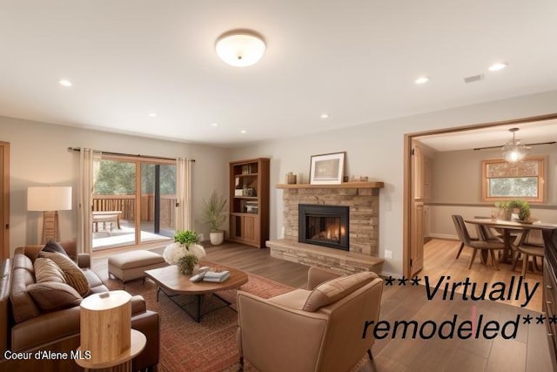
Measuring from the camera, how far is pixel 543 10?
1.64 metres

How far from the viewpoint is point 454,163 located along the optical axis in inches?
286

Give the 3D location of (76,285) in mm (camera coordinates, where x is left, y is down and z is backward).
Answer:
(1761, 864, -2258)

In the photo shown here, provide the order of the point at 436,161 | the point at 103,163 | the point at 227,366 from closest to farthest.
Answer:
the point at 227,366 → the point at 103,163 → the point at 436,161

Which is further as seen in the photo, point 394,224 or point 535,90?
point 394,224

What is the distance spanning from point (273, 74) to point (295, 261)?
3.40m

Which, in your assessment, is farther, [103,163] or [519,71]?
[103,163]

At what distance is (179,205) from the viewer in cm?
606

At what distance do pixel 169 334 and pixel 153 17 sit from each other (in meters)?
2.63

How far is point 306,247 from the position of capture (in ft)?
15.6

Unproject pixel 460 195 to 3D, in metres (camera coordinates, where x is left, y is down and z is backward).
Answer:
(-5.04, 0.26, -7.17)

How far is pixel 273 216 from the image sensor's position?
604cm

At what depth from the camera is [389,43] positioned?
2.03m

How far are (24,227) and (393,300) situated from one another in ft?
18.4

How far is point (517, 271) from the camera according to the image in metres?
4.36

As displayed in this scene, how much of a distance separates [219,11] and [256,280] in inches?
131

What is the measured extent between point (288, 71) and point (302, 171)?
298 centimetres

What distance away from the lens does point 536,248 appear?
4.04m

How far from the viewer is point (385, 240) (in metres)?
4.13

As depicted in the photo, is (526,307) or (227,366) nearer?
(227,366)

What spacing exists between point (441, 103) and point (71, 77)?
4.29 meters

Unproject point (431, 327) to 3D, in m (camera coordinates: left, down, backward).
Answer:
(-1.56, 1.44, -2.65)

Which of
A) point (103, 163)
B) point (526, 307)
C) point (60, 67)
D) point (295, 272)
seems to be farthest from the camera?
point (103, 163)
